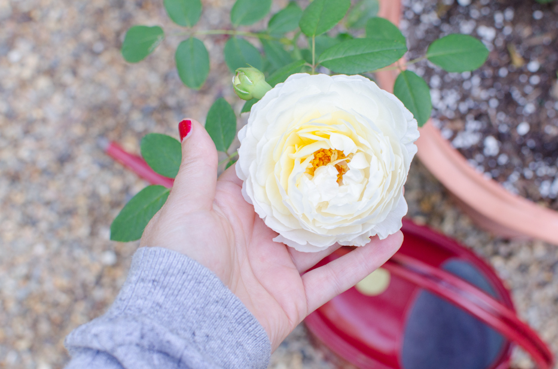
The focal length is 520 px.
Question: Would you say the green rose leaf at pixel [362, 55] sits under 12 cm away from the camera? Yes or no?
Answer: no

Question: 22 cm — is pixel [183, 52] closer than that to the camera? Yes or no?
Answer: no

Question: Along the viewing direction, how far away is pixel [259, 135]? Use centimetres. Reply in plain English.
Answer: The distance from the camera to pixel [259, 135] is 26.0 cm.

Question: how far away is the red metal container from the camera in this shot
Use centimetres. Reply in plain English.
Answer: The estimated depth of the red metal container from the camera is 49.5 cm.

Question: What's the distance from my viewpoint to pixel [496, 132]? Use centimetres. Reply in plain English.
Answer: In camera coordinates, pixel [496, 132] has a depth of 45.9 cm.

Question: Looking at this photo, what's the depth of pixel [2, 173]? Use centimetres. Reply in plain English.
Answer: The distance between the lens and pixel [2, 173] is 53.8 cm.

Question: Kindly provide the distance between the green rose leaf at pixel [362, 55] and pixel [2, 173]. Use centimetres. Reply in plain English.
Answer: Measured point to point, the green rose leaf at pixel [362, 55] and pixel [2, 173] are 42.4 cm apart.

